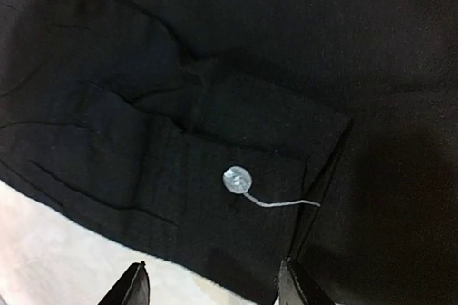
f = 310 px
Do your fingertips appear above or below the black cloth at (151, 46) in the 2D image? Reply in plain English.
The fingertips appear below the black cloth at (151, 46) in the 2D image.
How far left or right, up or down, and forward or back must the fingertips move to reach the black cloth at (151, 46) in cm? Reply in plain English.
Approximately 3.3 centimetres to the left, 5.4 centimetres up and 10.1 centimetres forward.
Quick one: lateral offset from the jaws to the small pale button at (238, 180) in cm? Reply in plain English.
Best guess: 1.1 centimetres to the right.
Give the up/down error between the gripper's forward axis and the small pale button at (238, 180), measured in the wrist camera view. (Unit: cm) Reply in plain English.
A correction of 0.7 centimetres up.
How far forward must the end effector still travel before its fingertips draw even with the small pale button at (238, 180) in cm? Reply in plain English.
Around 4.7 centimetres forward.
